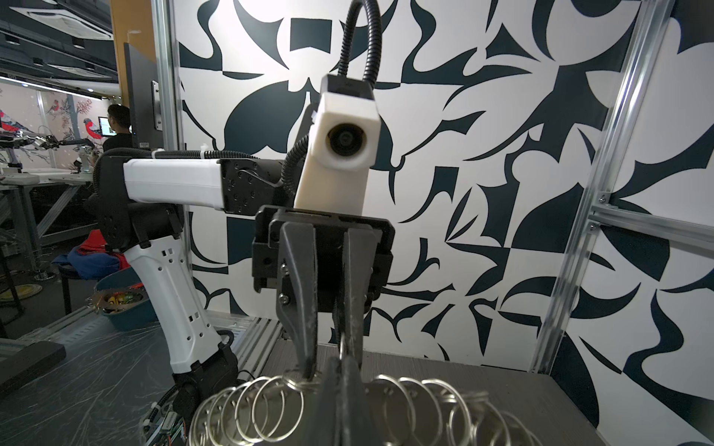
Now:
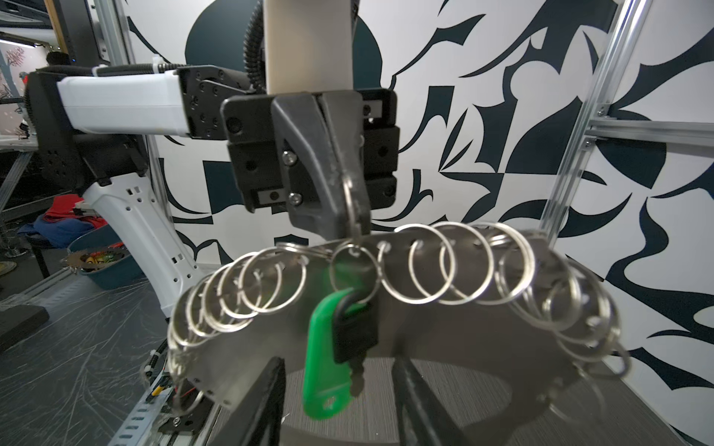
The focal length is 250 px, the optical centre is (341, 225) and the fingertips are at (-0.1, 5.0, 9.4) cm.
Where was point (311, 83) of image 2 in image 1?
[332, 205]
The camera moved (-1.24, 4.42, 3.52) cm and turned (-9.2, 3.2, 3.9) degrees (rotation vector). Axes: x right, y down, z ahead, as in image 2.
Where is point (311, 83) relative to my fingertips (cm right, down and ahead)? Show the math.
In image 1: (332, 205)
Lens distortion: small, but non-square pixels can throw off triangulation
Depth by eye ≈ 14.4 cm
Right of the camera ≈ -1.7 cm
Down from the camera ≈ -7.7 cm
Offset = (right, down, depth) − fingertips = (-1.7, -7.7, 14.4) − (-0.1, 5.0, 9.4) = (-1.6, -12.7, 5.0) cm
Between the fingers? no
